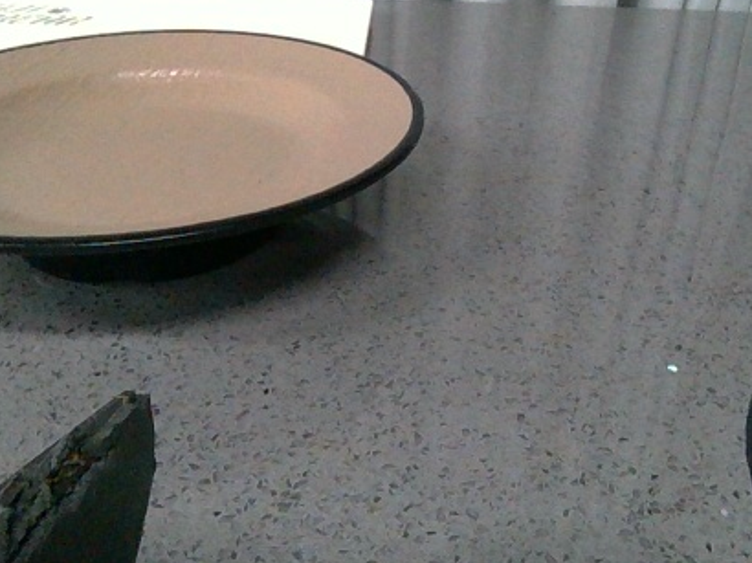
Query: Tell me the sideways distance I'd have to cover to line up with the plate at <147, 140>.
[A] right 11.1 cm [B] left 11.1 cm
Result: B
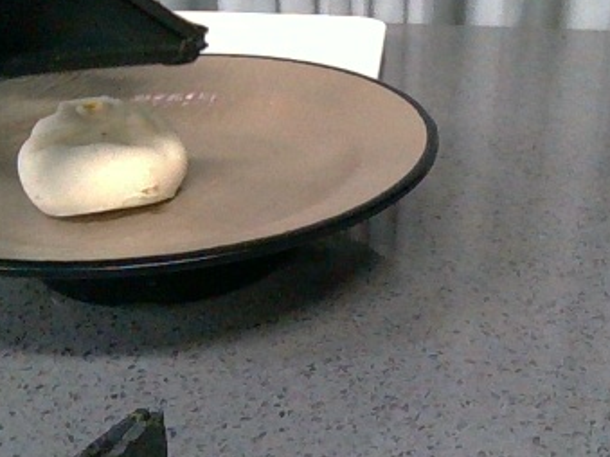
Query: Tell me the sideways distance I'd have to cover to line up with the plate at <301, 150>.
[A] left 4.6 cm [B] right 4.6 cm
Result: A
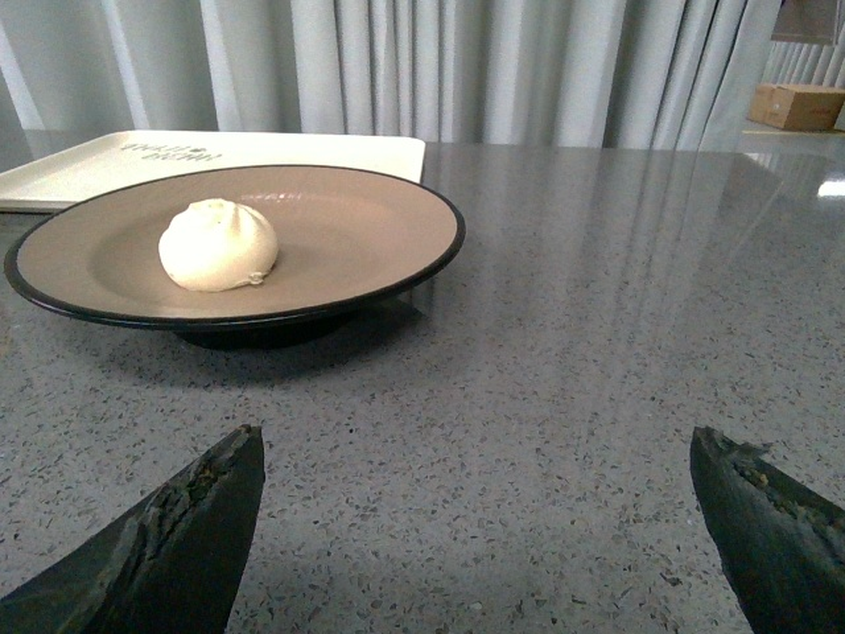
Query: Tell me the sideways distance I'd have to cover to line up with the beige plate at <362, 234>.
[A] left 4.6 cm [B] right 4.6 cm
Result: A
